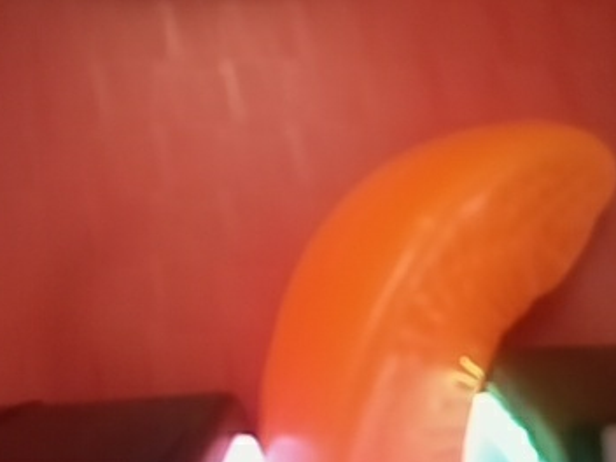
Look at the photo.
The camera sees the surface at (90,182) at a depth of 3.2 in.
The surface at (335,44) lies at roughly 3.1 in from the camera.
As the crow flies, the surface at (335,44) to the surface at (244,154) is 0.8 in.
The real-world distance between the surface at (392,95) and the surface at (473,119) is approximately 0.4 in.
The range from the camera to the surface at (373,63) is 3.1 in.
